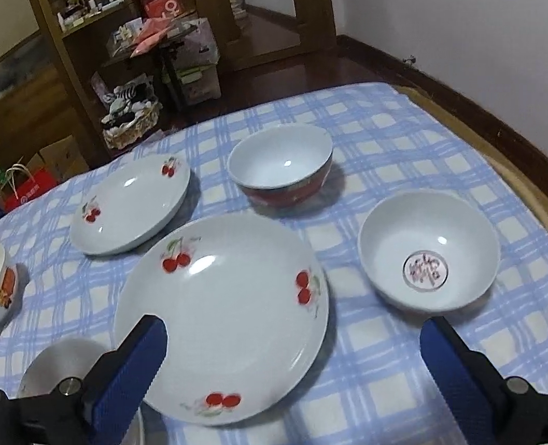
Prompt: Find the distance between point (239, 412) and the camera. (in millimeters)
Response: 192 mm

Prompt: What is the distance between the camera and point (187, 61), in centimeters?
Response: 141.5 cm

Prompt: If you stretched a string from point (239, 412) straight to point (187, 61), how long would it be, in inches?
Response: 62.7 in

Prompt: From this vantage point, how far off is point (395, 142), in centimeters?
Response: 39.0 cm

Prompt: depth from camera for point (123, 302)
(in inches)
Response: 10.5 in

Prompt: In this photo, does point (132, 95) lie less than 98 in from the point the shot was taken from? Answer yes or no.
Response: yes

